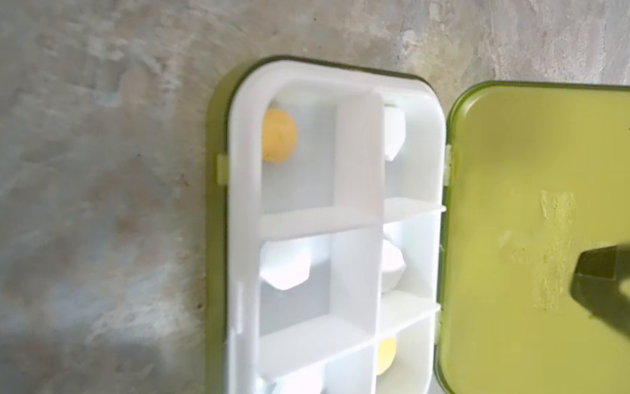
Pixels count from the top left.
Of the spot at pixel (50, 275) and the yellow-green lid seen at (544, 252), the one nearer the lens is the spot at pixel (50, 275).
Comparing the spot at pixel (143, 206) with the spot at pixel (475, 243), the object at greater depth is the spot at pixel (475, 243).
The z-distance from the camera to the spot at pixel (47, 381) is 88 millimetres.
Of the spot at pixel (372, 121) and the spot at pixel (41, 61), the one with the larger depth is the spot at pixel (372, 121).
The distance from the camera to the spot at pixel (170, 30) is 91 millimetres.
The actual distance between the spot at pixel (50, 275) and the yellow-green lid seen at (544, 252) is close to 141 millimetres.
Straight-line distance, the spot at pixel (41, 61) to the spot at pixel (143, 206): 27 millimetres.
